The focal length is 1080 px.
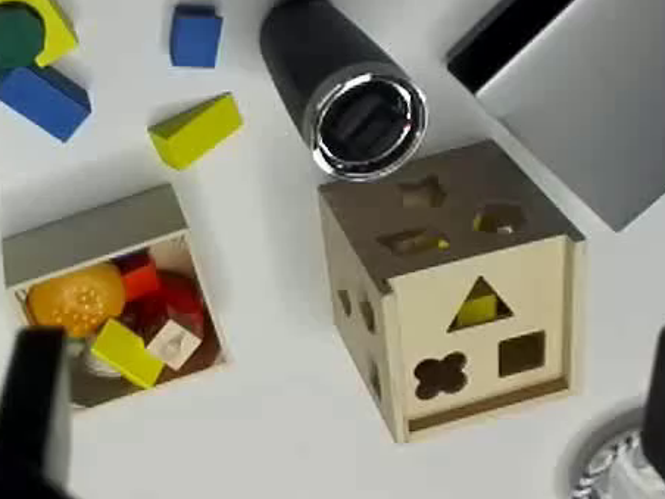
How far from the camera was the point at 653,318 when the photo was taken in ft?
3.260

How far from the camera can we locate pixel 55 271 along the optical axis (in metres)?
0.685

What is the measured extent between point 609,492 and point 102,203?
0.592 metres

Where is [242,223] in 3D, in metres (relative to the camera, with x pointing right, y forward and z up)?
(-0.068, 0.804, 0.020)

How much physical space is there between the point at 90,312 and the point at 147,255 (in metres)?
0.058

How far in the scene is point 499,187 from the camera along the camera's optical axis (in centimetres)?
77.2

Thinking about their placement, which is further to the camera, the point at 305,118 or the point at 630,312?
the point at 630,312

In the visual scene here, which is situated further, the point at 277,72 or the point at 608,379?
the point at 608,379

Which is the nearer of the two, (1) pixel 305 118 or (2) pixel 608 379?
(1) pixel 305 118

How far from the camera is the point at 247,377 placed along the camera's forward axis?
0.892 meters

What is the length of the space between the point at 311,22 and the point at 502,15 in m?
0.169

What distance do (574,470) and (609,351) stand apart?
14.2cm

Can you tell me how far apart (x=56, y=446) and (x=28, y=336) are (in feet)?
0.065

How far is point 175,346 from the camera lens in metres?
0.713

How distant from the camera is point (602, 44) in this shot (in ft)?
2.593

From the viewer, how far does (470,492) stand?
1052mm

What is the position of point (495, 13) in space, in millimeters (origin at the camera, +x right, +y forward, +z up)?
(108, 770, 162)

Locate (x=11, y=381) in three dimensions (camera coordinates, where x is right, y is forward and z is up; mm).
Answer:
(-42, 137, -17)

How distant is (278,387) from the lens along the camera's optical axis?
90.8 centimetres

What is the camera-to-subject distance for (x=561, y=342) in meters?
0.763

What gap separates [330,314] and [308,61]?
294 mm
